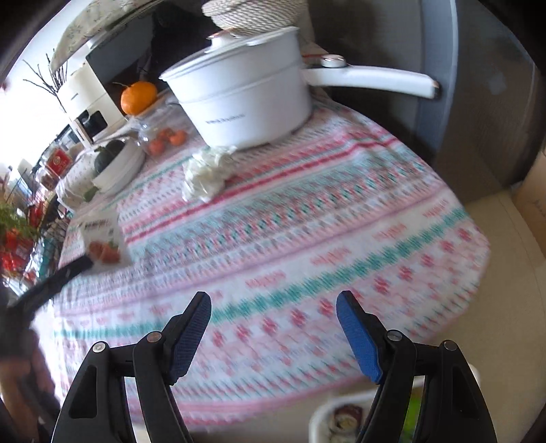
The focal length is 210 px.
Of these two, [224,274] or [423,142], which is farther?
[423,142]

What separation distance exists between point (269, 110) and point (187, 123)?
22.9cm

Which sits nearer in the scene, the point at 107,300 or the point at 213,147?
the point at 107,300

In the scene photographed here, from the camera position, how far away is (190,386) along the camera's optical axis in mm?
171

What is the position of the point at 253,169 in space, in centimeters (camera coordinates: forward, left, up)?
(29.8, 3.1, 10.5)

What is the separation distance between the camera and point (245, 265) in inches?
8.89

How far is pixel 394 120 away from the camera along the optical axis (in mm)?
352

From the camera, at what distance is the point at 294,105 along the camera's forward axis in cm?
27.2

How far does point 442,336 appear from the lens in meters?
0.134

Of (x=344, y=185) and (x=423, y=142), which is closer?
(x=344, y=185)

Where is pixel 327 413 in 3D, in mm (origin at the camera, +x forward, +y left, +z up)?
(134, -47, -152)

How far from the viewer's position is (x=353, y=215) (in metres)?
0.220

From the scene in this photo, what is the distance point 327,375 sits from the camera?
0.150m

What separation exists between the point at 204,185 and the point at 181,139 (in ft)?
0.753

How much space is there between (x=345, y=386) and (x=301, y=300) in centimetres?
9.2

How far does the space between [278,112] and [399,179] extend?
192mm

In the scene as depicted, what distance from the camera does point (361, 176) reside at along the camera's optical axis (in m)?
0.242
